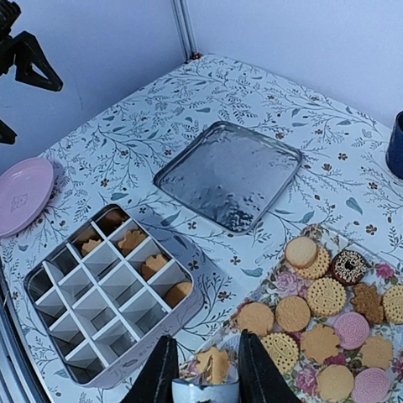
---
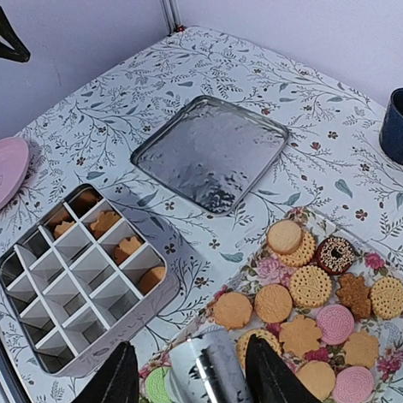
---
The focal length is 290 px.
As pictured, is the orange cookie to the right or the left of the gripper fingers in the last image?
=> Right
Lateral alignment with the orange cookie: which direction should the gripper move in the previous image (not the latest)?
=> Right
